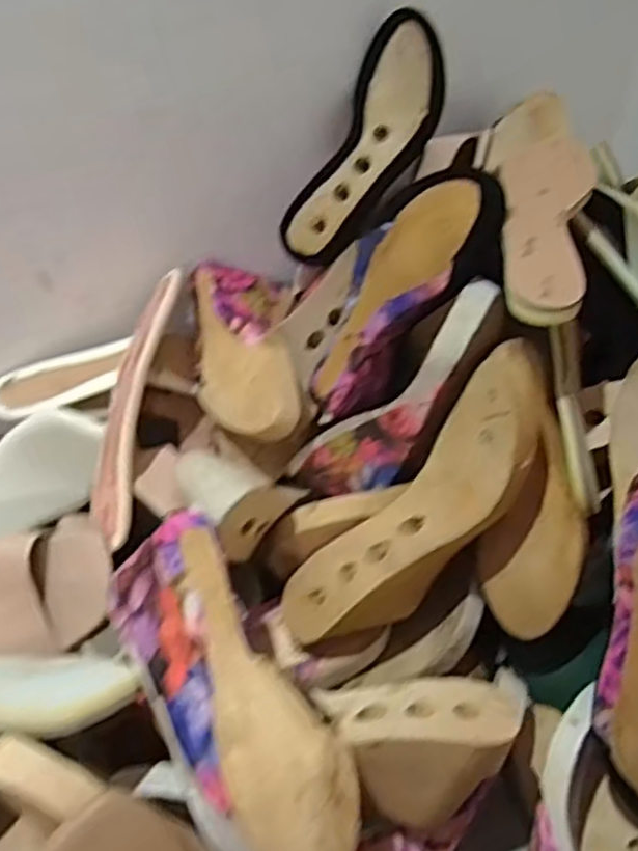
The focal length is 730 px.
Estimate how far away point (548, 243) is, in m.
0.56
